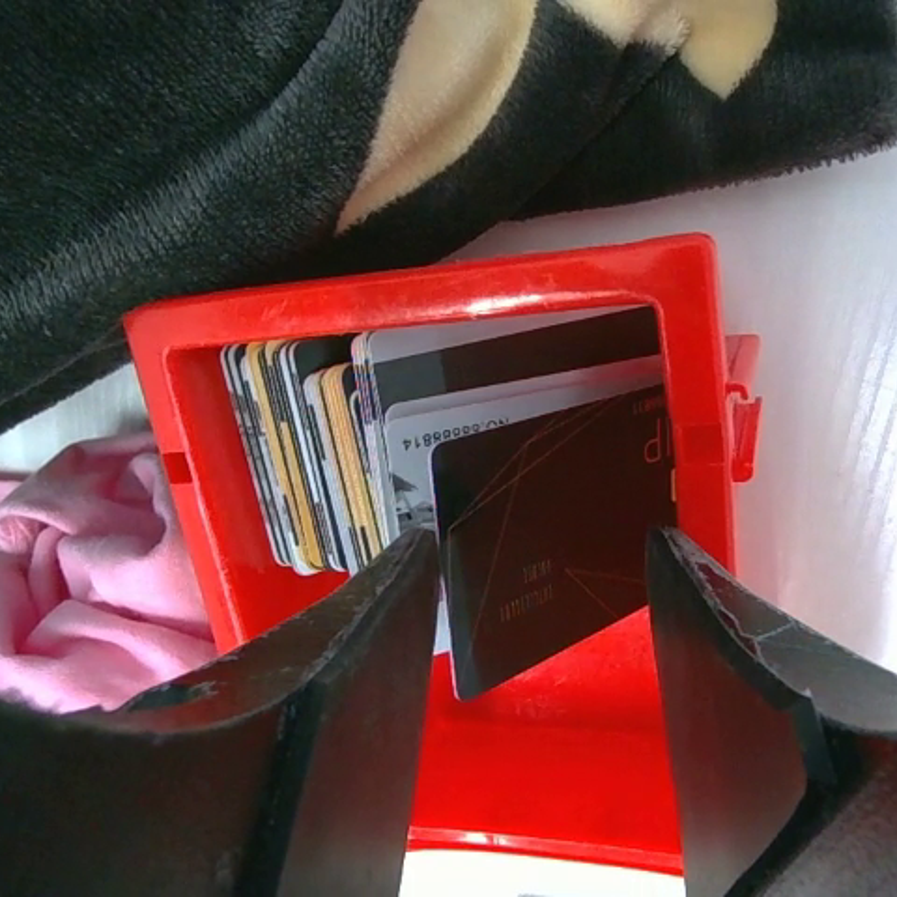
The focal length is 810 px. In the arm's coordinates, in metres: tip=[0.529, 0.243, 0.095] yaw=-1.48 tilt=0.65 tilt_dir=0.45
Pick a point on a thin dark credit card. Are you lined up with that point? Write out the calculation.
Thin dark credit card: at (550, 484)
Where the gripper would land if it went straight down: (549, 530)
Gap right in the image: about 0.000 m
Gap up in the image: about 0.008 m
Image right, in the arm's axes = (cos(yaw), sin(yaw)) = (cos(-1.48), sin(-1.48)) = (0.091, -0.996)
Image up, in the arm's axes = (-sin(yaw), cos(yaw)) = (0.996, 0.091)
Move = gap right * image right + gap up * image up = 0.000 * (0.091, -0.996) + 0.008 * (0.996, 0.091) = (0.008, 0.001) m
New position = tip + move = (0.529, 0.243) + (0.008, 0.001) = (0.537, 0.244) m
Distance to move = sqrt(0.008^2 + 0.001^2) = 0.008 m
Lined up (within 0.02 m)? 0.008 < 0.02, so yes
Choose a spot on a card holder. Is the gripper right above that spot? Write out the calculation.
Card holder: at (544, 783)
Where the gripper would land if it went straight down: (549, 530)
Gap right in the image: about -0.016 m
Gap up in the image: about -0.103 m
Image right, in the arm's axes = (cos(yaw), sin(yaw)) = (cos(-1.48), sin(-1.48)) = (0.091, -0.996)
Image up, in the arm's axes = (-sin(yaw), cos(yaw)) = (0.996, 0.091)
Move = gap right * image right + gap up * image up = -0.016 * (0.091, -0.996) + (-0.103) * (0.996, 0.091) = (-0.104, 0.007) m
New position = tip + move = (0.529, 0.243) + (-0.104, 0.007) = (0.425, 0.250) m
Distance to move = sqrt((-0.104)^2 + 0.007^2) = 0.104 m
Lined up (within 0.02 m)? 0.104 >= 0.02, so no
